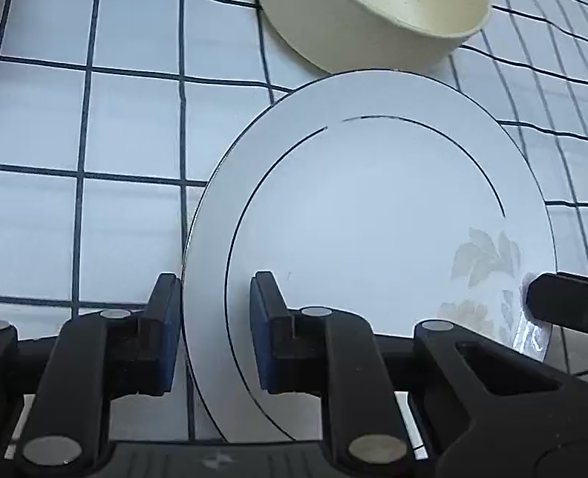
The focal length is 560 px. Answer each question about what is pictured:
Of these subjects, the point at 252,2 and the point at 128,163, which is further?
the point at 252,2

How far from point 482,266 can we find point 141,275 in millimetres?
126

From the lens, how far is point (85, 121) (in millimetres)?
190

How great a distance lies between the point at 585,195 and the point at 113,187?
0.873 feet

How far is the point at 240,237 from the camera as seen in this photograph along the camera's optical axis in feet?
0.556

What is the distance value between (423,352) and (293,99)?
105 millimetres

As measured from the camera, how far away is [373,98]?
0.188m

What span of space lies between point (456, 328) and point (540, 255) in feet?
0.443

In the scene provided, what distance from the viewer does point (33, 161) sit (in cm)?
17.8

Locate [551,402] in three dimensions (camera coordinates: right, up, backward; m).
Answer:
(0.038, -0.025, -0.072)

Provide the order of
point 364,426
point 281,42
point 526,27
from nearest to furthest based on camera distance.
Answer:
point 364,426 < point 281,42 < point 526,27

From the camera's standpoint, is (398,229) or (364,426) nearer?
(364,426)

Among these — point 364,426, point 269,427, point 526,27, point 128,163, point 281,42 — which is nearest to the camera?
point 364,426

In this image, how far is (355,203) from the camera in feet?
0.617

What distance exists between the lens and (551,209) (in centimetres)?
28.3

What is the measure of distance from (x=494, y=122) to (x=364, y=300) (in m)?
0.088

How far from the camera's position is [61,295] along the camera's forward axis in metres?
0.170

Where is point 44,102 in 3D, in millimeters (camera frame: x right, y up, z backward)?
(-92, 49, -186)

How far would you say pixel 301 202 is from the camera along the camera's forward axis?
179mm

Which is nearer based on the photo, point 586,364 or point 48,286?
point 48,286

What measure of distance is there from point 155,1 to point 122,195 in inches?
3.65

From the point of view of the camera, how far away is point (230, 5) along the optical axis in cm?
23.6

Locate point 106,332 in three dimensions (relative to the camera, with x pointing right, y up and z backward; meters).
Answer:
(-0.032, -0.017, -0.093)
